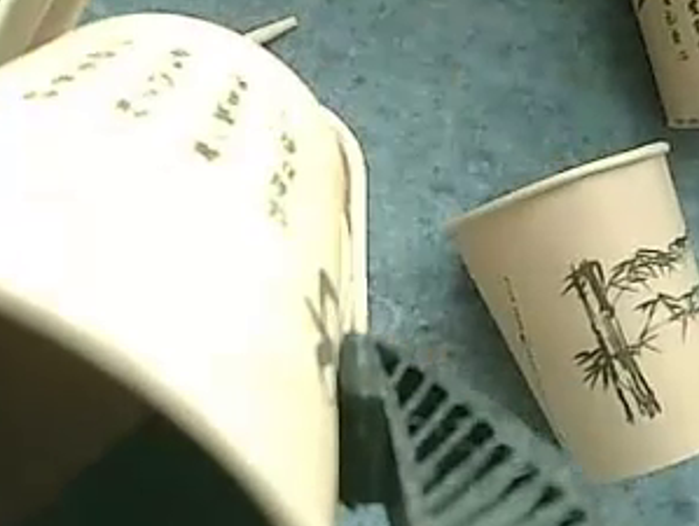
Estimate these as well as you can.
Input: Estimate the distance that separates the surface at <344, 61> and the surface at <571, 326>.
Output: ~5.3 in
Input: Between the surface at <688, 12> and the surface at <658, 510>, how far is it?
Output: ~6.5 in
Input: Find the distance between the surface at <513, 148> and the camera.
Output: ~15.0 in
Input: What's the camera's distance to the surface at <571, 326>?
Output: ~12.6 in
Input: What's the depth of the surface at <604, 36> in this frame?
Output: ~15.6 in
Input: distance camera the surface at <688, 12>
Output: ~13.8 in
